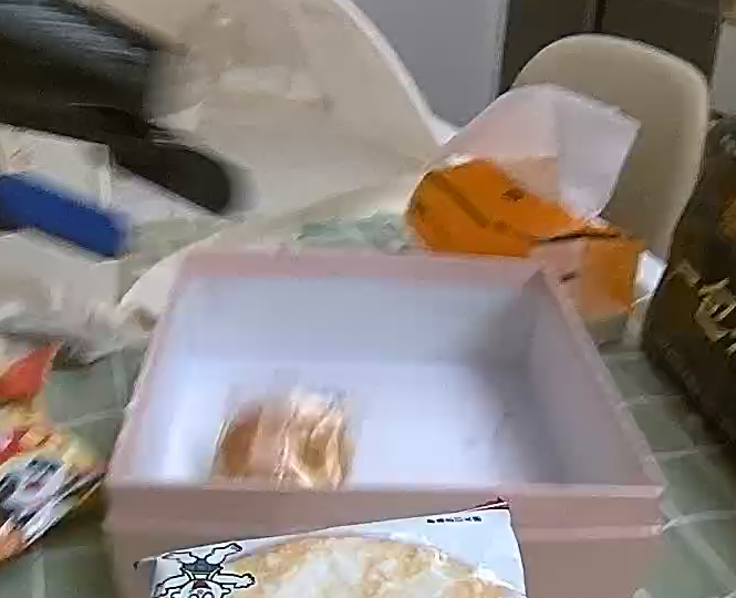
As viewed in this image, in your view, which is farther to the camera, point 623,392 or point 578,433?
point 623,392

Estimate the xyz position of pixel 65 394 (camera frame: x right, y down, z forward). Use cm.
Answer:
(-16.3, 4.7, 42.3)

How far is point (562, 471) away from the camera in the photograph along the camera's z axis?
1.223ft

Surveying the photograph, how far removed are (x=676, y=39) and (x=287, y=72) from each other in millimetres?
1163

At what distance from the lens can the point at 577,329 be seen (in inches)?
15.23

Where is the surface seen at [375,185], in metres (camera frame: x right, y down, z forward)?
(0.007, -0.098, 0.706)

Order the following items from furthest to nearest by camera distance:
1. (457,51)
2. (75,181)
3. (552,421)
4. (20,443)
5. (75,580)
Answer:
(457,51) → (75,181) → (552,421) → (20,443) → (75,580)

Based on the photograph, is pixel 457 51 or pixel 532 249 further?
pixel 457 51

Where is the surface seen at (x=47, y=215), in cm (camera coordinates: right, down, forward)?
(-10.9, -3.3, 26.9)

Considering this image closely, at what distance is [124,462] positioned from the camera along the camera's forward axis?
0.918 ft

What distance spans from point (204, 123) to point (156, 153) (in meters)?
0.57

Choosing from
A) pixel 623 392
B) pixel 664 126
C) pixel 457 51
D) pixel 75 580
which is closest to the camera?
pixel 75 580

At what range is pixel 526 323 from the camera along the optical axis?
46.5cm

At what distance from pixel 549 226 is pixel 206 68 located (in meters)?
0.41

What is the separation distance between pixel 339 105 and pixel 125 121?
1.857 ft

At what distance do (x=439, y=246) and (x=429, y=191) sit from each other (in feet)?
0.15

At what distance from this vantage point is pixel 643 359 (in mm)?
502

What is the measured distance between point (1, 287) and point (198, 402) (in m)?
0.18

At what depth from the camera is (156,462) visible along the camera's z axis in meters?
0.33

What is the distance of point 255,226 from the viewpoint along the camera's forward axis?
640 millimetres

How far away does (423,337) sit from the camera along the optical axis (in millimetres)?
463

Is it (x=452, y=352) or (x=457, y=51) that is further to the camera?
(x=457, y=51)

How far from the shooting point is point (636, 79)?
44.87 inches
